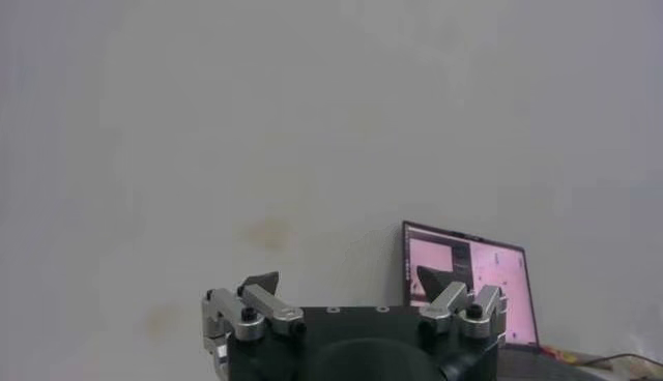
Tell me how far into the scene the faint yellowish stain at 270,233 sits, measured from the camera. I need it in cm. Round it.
68 cm
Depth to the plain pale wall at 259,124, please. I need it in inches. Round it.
27 in
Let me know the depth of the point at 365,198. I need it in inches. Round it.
30 in
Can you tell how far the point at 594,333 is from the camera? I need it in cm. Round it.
94 cm
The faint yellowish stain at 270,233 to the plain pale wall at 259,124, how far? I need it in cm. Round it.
22 cm
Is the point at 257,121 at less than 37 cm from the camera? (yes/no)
no
